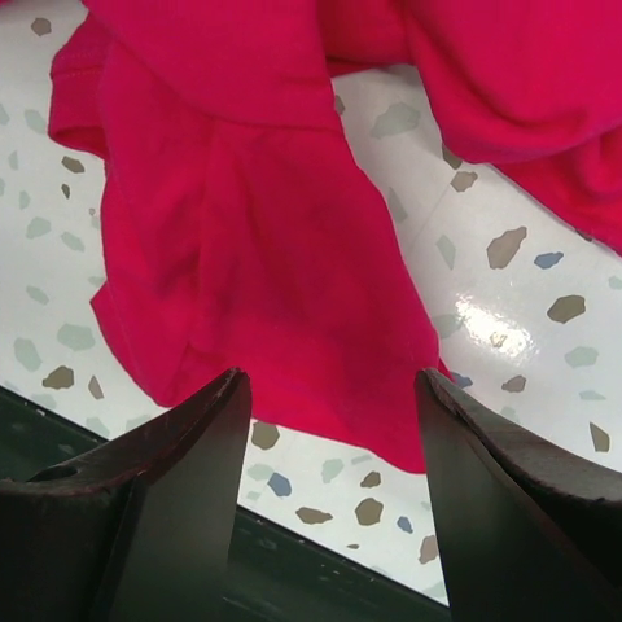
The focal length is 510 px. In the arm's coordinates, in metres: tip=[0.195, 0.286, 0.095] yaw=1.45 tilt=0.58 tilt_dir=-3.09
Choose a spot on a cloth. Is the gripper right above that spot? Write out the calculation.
Cloth: pixel (202, 100)
Where the gripper would land: (347, 324)
Gap right in the image ≈ -0.041 m
Gap up in the image ≈ 0.079 m
Image right, in the arm's axes = (cos(yaw), sin(yaw)) = (cos(1.45), sin(1.45)) = (0.121, 0.993)
Image up, in the arm's axes = (-sin(yaw), cos(yaw)) = (-0.993, 0.121)
Move = gap right · image right + gap up · image up = -0.041 · (0.121, 0.993) + 0.079 · (-0.993, 0.121) = (-0.083, -0.031) m
Target = tip + move = (0.195, 0.286) + (-0.083, -0.031) = (0.112, 0.255) m
Distance to move = √((-0.083)² + (-0.031)²) = 0.089 m
Lined up (within 0.02 m)? 0.089 ≥ 0.02, so no
